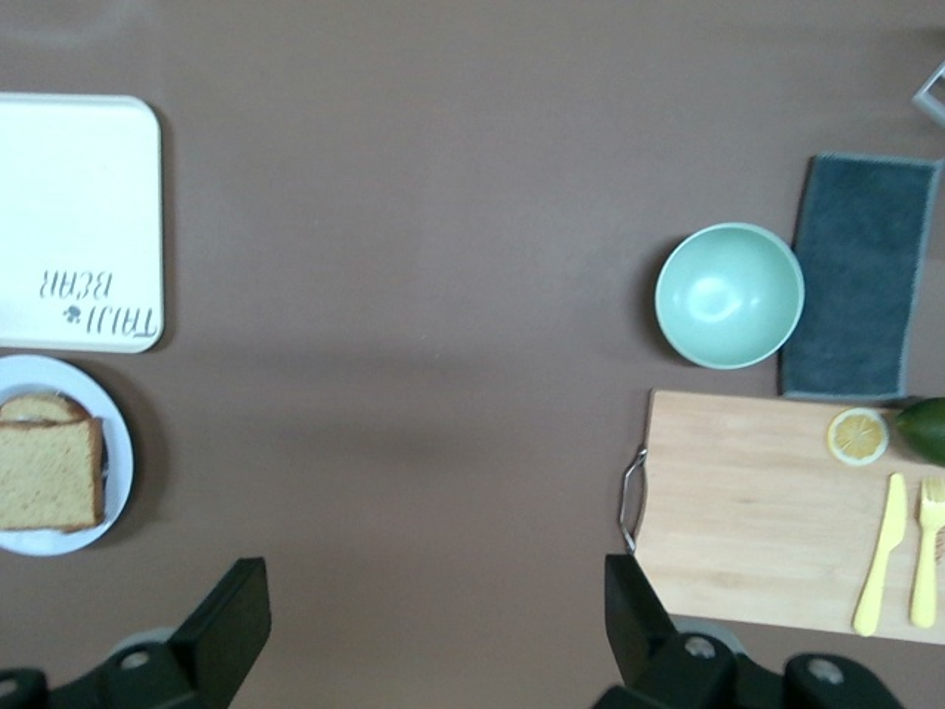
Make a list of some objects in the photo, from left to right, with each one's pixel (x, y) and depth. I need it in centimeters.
white plate: [19, 374], 60.6 cm
bread slice: [47, 406], 60.8 cm
bread slice: [52, 474], 58.0 cm
white rectangular tray: [81, 228], 61.4 cm
mint green bowl: [730, 296], 56.6 cm
wooden cutting board: [749, 516], 58.5 cm
lemon half: [857, 436], 56.8 cm
dark teal towel: [861, 234], 55.8 cm
yellow knife: [892, 529], 57.6 cm

